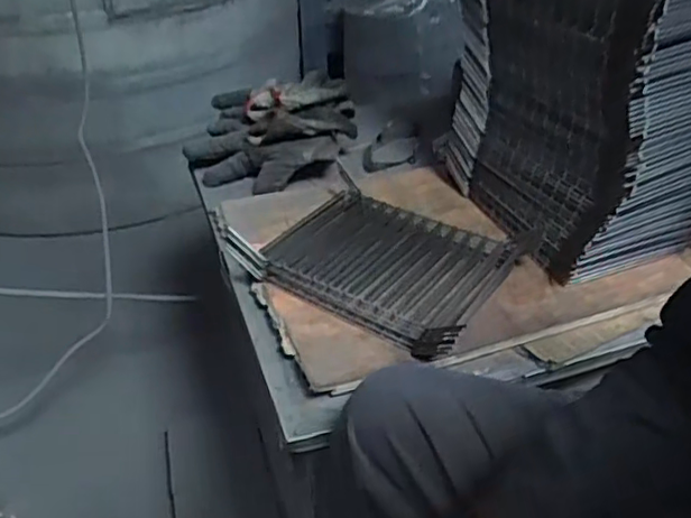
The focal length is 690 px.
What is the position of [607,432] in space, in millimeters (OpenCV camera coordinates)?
(161, 107, 419)

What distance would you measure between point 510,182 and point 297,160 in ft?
0.979

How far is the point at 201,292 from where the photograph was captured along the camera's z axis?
122.8 centimetres

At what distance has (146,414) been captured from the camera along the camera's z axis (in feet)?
4.040

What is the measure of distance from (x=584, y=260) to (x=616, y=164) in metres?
0.123

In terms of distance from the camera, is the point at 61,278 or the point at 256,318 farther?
the point at 61,278

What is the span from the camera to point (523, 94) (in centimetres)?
83.2

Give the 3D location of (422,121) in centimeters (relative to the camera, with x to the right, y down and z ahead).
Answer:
(13.1, -23.3, 116.8)

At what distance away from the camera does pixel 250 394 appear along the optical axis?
106.1 centimetres

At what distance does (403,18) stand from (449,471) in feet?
5.499

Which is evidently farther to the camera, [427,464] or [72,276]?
[72,276]

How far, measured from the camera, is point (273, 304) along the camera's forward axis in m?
0.772

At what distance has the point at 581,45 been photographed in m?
0.735

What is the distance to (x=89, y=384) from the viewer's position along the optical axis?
1.205 m

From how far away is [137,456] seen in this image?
122.7cm

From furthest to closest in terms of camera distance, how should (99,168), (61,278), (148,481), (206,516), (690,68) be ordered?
(61,278) > (99,168) > (148,481) > (206,516) > (690,68)

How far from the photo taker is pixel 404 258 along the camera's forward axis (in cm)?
82.1

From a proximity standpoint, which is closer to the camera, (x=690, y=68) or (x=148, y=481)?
(x=690, y=68)

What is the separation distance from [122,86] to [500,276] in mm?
1071

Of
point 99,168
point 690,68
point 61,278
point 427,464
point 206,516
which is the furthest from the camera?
point 61,278

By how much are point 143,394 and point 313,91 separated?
24.09 inches

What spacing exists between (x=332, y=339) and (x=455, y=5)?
1.577 m

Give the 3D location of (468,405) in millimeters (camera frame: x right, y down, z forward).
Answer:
(101, 121, 567)
